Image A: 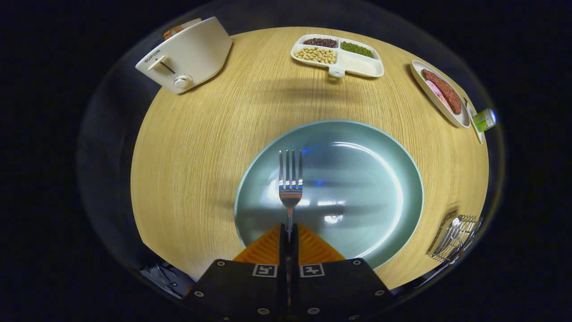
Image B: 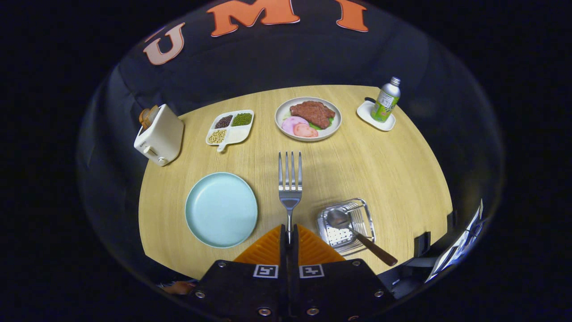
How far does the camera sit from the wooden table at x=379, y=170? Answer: 13.0 in
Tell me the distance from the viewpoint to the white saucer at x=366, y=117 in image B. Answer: 16.7 in
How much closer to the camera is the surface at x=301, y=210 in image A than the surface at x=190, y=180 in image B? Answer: 8.6 in
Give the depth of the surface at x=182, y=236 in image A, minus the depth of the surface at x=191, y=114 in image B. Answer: -15.7 in
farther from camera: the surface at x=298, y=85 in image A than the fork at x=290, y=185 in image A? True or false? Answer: true
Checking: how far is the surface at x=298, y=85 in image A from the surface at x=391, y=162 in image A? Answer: 6.8 in
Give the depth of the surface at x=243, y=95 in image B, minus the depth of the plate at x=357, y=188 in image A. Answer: 19.4 in
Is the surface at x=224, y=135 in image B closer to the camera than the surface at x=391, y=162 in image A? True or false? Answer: false
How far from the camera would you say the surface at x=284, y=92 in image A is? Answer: 7.2 in
